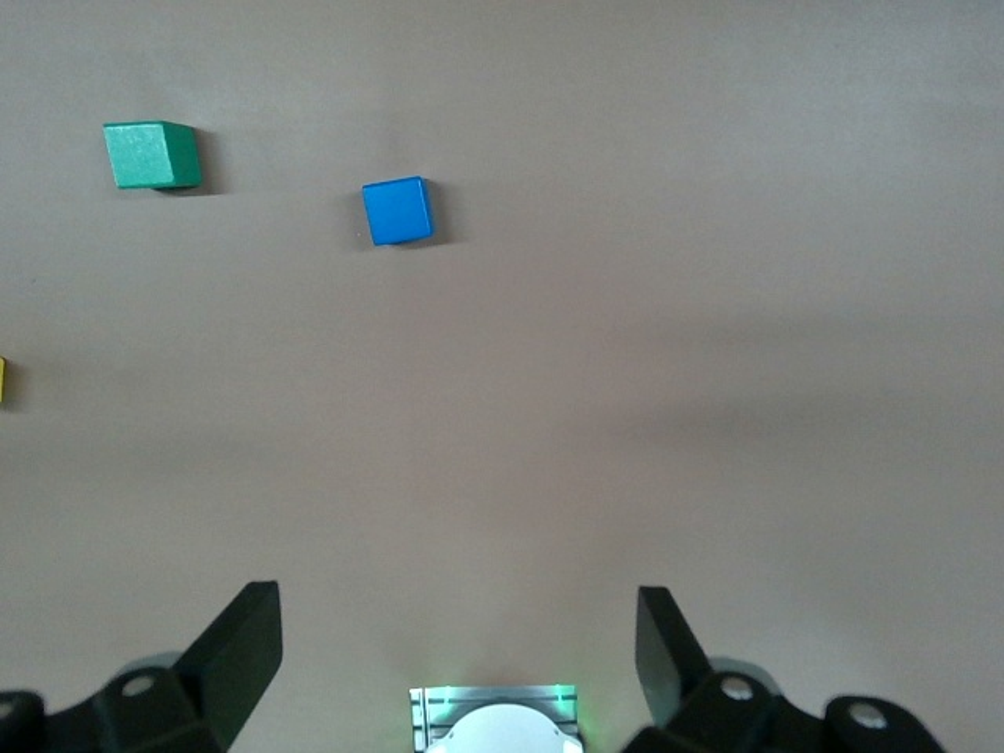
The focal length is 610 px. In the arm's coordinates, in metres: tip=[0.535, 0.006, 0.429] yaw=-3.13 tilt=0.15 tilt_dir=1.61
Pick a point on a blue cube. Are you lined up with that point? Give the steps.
Blue cube: at (399, 210)
Where the gripper would land: (487, 320)
Offset right in the picture ≈ -0.071 m
Offset up in the picture ≈ 0.102 m
Picture right, in the arm's axes = (cos(yaw), sin(yaw)) = (cos(-3.13), sin(-3.13)) = (-1.000, -0.012)
Picture up, in the arm's axes = (-sin(yaw), cos(yaw)) = (0.012, -1.000)
Move = offset right · picture right + offset up · picture up = -0.071 · (-1.000, -0.012) + 0.102 · (0.012, -1.000) = (0.072, -0.101) m
Goal = tip + move = (0.535, 0.006) + (0.072, -0.101) = (0.607, -0.095) m
Distance to move = √(0.072² + (-0.101)²) = 0.124 m
Lined up (within 0.02 m)? 0.124 ≥ 0.02, so no
